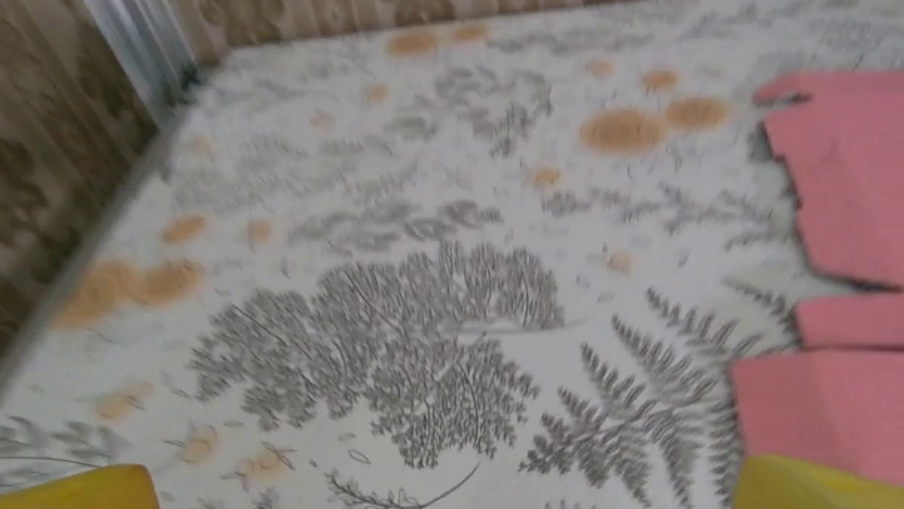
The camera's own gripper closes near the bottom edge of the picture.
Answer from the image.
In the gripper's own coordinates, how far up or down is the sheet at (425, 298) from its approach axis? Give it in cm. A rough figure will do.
down by 4
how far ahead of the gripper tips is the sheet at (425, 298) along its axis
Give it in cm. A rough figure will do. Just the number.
15
